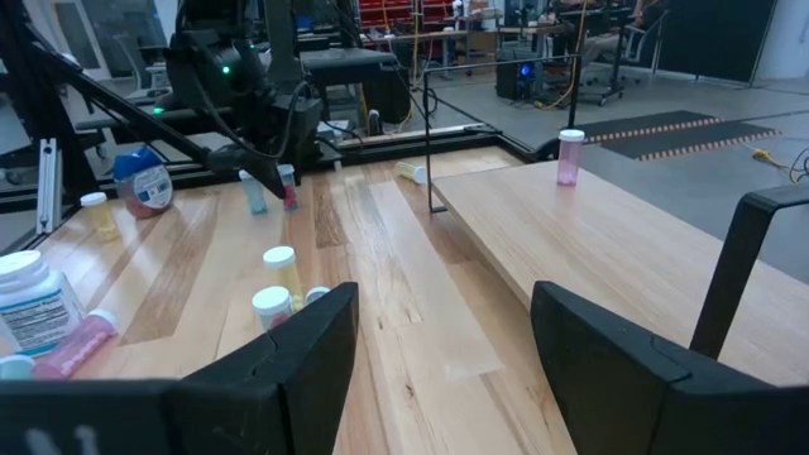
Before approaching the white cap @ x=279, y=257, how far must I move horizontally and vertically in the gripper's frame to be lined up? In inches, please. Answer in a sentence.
The in-plane displacement from the gripper axis to the white cap @ x=279, y=257 amounts to 4.8 inches left and 3.5 inches down.
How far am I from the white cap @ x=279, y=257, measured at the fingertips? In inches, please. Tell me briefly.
Approximately 10.6 inches.
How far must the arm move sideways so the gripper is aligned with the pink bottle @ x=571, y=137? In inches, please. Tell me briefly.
Roughly 6.8 inches right for the pink bottle @ x=571, y=137.
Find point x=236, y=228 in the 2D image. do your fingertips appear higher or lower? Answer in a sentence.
The fingertips are lower in the 2D image.
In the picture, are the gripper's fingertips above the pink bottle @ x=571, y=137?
No.
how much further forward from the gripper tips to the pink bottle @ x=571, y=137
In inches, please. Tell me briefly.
14.6 inches in the pointing direction.
